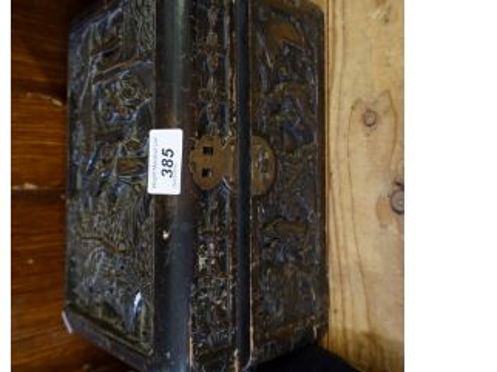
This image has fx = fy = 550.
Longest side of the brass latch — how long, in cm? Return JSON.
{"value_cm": 5.5}

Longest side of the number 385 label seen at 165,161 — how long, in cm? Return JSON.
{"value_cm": 3.9}

